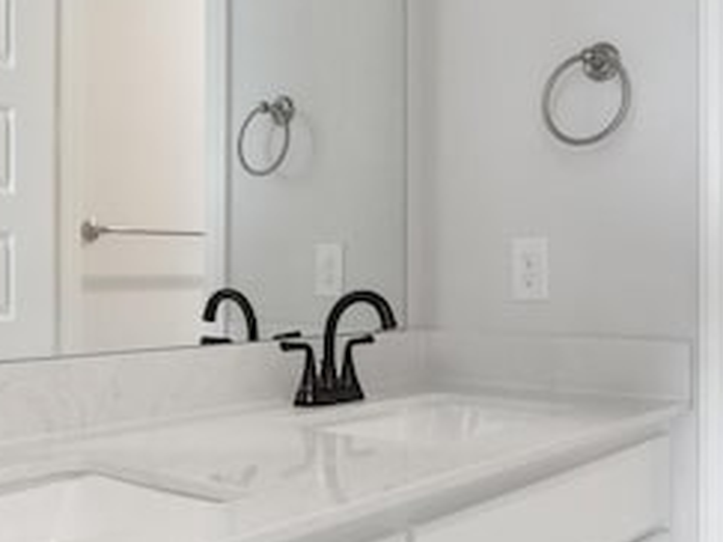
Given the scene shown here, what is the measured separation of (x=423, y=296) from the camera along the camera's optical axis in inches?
72.5

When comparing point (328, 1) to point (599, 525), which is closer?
point (599, 525)

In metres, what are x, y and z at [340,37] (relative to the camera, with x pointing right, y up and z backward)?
(-0.04, 0.43, -1.76)

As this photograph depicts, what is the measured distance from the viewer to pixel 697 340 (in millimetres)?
1523

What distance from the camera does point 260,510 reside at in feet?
2.78

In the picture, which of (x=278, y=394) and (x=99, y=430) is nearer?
(x=99, y=430)

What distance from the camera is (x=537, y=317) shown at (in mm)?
1702

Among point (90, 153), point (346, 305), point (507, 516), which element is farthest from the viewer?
point (346, 305)

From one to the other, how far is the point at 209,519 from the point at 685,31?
1.13 meters

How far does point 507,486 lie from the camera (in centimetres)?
115

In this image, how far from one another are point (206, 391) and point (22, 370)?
0.31 meters

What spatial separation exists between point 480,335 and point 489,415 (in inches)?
10.0

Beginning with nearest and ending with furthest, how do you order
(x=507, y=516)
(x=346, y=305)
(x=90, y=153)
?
(x=507, y=516)
(x=90, y=153)
(x=346, y=305)

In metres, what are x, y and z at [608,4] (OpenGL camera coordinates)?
(0.42, 0.45, -1.60)

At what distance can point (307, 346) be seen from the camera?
158 cm

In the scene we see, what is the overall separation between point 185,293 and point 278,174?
0.94 ft

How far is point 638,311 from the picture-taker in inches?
62.4

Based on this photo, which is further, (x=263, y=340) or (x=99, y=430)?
(x=263, y=340)

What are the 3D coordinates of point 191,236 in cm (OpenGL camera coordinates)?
(-26, 5, -148)

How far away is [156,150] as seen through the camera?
56.6 inches

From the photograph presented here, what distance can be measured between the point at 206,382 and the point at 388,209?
0.54 meters

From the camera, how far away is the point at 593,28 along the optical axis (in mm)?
1623

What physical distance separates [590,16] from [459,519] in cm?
96
